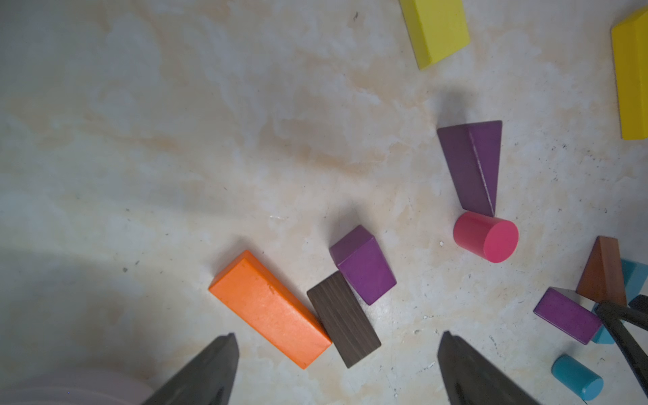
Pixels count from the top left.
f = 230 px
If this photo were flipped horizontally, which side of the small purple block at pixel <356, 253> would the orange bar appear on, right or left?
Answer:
right
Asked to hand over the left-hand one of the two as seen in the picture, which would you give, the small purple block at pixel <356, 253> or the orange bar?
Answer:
the orange bar
